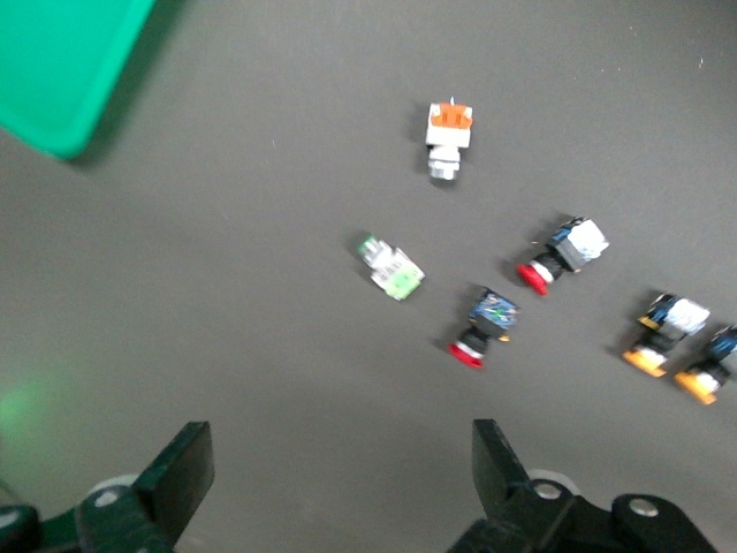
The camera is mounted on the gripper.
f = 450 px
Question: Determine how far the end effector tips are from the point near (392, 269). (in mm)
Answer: About 272 millimeters straight-line.

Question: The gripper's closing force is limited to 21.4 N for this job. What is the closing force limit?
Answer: 21.4 N

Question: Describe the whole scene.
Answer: Several small multicoloured parts lie scattered on a plain grey surface. Part of a green tray or bin shows at the top left. Two dark gripper fingers reach in from the bottom edge.

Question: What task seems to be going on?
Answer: Probably picking up or sorting small parts

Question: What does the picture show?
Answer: A gripper's view of small colourful parts spread on a grey surface beside a green container.

